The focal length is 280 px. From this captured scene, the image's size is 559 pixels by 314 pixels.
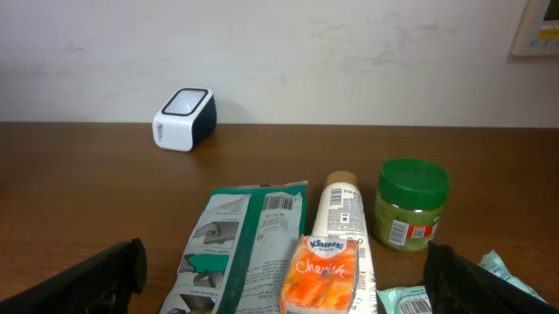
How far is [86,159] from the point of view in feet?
1.740

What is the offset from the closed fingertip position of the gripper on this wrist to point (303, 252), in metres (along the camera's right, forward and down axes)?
(0.023, 0.150, 0.049)

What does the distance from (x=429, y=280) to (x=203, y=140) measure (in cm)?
52.9

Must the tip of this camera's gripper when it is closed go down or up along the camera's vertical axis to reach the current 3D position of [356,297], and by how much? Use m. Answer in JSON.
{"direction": "down", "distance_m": 0.073}

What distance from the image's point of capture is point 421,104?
1.881ft

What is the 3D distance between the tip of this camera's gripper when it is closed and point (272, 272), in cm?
17.7

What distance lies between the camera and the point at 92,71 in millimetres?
634

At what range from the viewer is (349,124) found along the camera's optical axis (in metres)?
0.615

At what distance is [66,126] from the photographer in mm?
686

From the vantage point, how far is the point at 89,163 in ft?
1.693

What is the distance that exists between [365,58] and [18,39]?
0.748 meters

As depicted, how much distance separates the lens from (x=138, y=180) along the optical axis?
1.504ft

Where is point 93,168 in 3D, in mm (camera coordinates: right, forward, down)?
(-325, 499, 23)

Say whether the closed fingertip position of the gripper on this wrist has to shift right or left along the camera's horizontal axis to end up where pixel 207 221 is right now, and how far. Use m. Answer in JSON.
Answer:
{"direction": "left", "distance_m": 0.084}

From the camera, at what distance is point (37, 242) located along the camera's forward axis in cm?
34.7

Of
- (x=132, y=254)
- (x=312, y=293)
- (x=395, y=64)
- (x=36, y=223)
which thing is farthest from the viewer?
(x=395, y=64)

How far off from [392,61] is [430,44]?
0.069 meters

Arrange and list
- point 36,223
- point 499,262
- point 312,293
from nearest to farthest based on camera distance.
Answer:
point 312,293, point 499,262, point 36,223

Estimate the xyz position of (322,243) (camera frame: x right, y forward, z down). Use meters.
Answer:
(0.041, 0.256, 0.079)

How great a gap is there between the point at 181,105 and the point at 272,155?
8.16 inches

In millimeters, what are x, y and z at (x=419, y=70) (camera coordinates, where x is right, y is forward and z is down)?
(275, 542, -166)

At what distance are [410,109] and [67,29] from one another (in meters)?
0.739

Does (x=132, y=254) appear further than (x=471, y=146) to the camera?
No

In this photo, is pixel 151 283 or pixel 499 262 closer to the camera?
pixel 499 262

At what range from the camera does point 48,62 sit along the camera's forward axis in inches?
25.08

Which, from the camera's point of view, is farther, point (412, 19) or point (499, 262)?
point (412, 19)

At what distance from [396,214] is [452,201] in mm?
150
